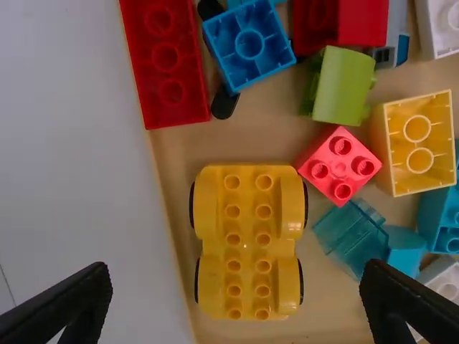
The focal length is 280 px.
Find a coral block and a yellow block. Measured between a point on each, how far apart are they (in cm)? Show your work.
Coral block: at (338, 165), depth ≈ 14.7 cm
Yellow block: at (392, 155), depth ≈ 14.8 cm
Offset in the image plane ≈ 3.0 cm
Depth offset = 14.8 - 14.7 = 0.1 cm
Distance = √(offset in the image plane² + depth offset²) = √(3.0² + 0.1²) = 3.0 cm
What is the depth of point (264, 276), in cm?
15.1
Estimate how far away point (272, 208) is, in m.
0.142
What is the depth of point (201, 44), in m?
0.148
